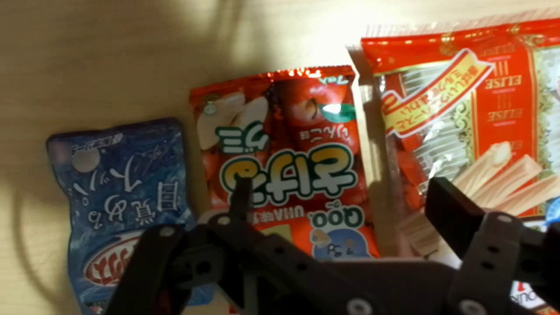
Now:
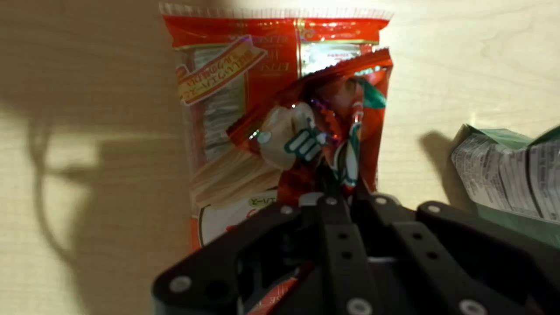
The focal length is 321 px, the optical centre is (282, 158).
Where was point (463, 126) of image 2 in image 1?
out of view
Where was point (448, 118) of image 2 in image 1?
out of view
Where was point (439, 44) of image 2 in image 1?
out of view
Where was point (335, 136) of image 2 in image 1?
out of view
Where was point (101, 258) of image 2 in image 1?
out of view
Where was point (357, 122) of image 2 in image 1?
out of view
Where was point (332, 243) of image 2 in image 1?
on the gripper
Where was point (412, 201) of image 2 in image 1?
out of view
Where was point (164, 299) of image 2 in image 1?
on the gripper
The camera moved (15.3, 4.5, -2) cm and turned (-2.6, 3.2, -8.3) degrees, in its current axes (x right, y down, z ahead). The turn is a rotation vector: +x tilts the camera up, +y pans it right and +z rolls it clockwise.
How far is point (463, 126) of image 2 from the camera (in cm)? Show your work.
Same point in image 1: out of view, so can't triangulate
Depth ≈ 25.2 cm
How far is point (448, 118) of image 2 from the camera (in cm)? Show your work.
Same point in image 1: out of view, so can't triangulate
Depth ≈ 25.0 cm
